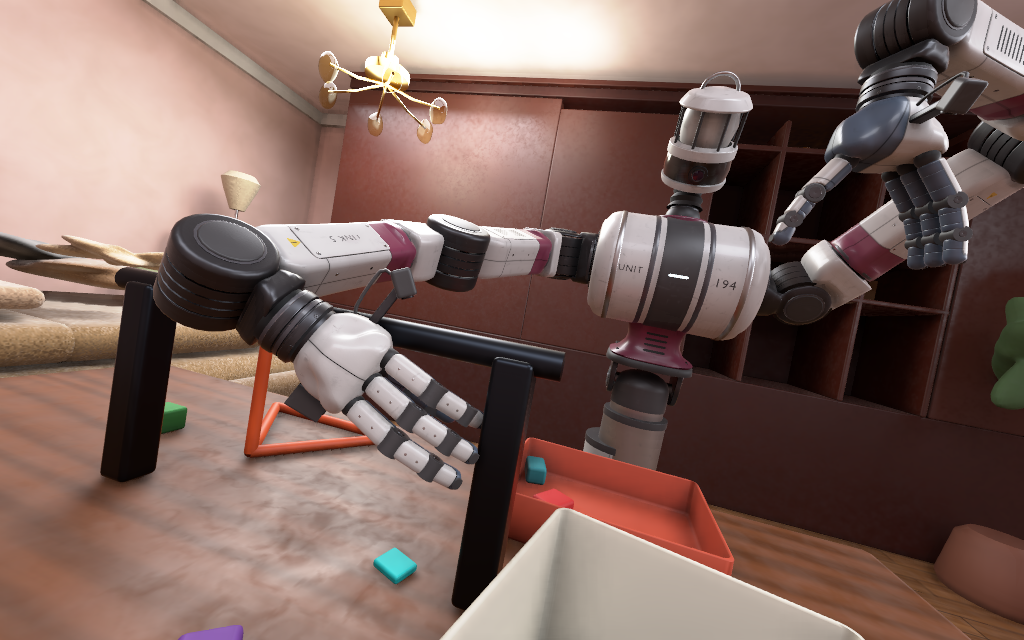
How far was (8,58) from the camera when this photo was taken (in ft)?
6.690

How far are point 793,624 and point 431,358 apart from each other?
2.776 meters

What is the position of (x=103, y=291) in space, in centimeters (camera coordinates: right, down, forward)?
(-280.6, -19.6, 259.9)

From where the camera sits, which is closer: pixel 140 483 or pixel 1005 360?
pixel 140 483

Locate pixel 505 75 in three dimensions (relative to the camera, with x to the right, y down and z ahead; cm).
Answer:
(-4.9, -184.4, 285.3)

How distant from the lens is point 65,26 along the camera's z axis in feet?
7.272

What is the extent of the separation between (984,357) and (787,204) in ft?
4.756

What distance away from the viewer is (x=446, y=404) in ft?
0.983

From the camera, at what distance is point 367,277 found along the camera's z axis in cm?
43.5

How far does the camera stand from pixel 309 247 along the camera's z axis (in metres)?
0.351

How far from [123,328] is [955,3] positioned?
909 mm

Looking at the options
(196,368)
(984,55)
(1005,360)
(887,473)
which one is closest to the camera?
(984,55)

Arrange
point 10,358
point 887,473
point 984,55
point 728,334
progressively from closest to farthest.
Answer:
point 984,55 → point 728,334 → point 10,358 → point 887,473

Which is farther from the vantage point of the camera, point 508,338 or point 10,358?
point 508,338

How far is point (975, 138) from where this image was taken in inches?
21.67

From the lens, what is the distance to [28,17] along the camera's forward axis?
2080mm

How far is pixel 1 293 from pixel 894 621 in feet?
7.529

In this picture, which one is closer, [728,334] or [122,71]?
[728,334]

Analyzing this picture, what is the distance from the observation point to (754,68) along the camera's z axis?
2.340m

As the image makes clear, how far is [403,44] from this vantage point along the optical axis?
2.698 metres

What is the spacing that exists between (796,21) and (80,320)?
355.1 centimetres

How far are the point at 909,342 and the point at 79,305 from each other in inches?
179.27

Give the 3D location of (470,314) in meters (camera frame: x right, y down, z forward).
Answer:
(-0.309, -0.041, 2.813)
